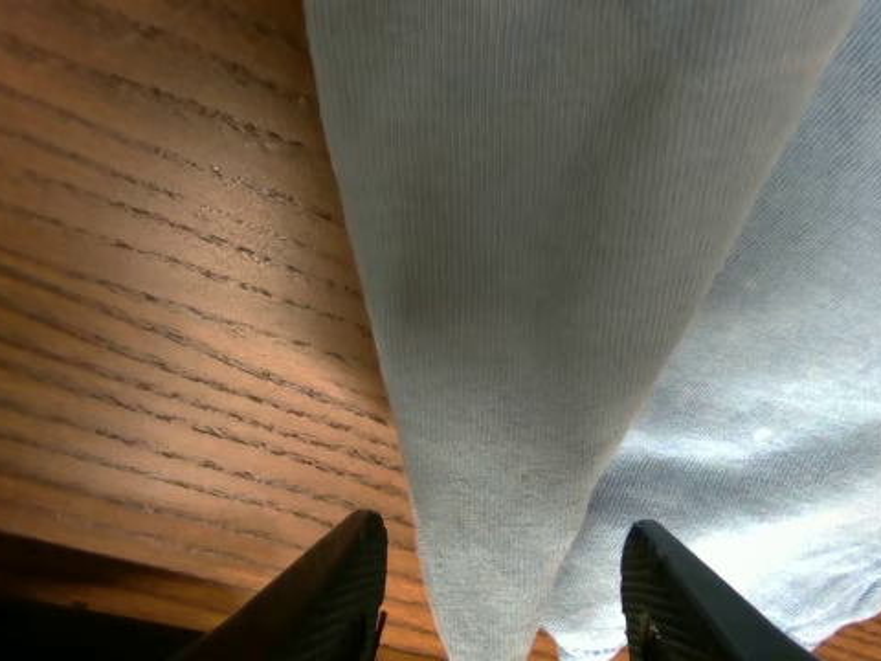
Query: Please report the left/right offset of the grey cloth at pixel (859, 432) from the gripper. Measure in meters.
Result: It's 0.072 m to the right.
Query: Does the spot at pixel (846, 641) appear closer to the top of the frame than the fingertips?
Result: No.
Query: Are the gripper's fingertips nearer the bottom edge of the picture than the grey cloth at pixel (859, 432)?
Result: Yes.
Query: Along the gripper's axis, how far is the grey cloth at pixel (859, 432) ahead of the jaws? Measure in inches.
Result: Around 1.1 in to go.
